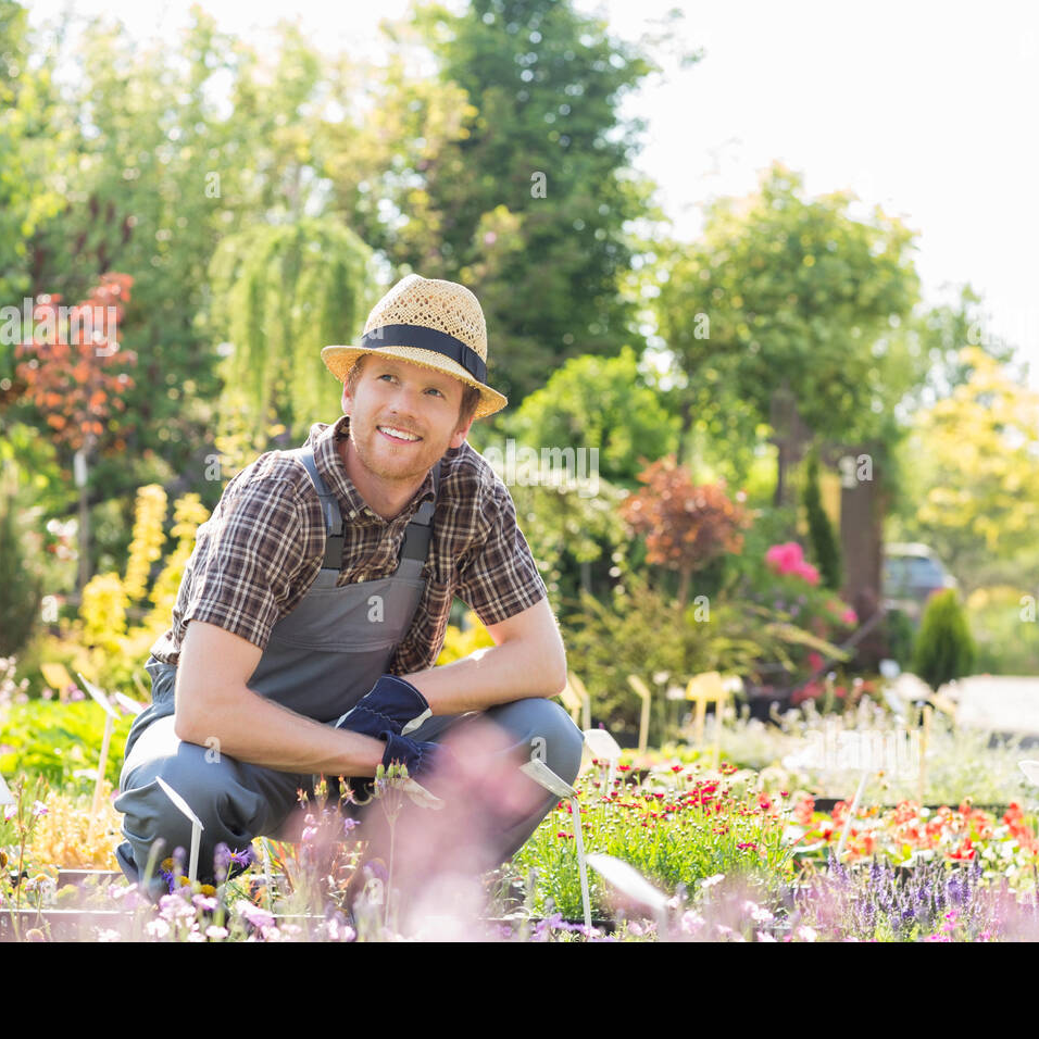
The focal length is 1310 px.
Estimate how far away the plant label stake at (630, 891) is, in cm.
171.7
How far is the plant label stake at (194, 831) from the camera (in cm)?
219.9
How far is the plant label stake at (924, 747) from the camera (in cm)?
382.2
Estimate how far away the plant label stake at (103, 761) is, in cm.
319.3
